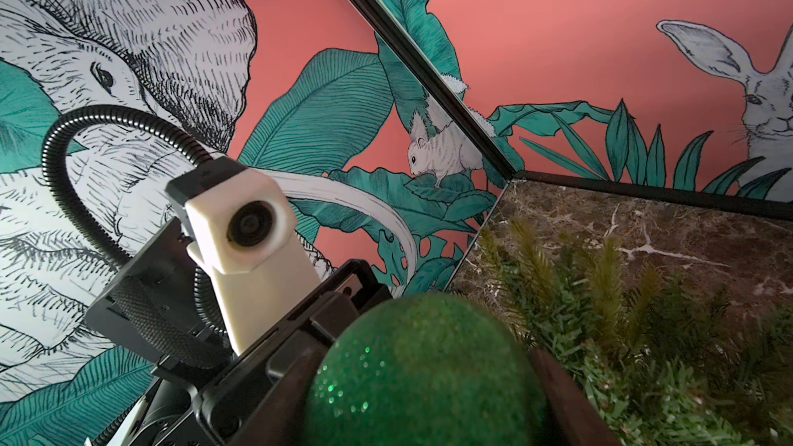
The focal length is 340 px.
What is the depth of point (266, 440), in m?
0.065
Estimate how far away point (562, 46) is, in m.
0.497
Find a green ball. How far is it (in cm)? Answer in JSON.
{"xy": [428, 393], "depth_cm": 6.6}
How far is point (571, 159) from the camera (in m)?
0.696
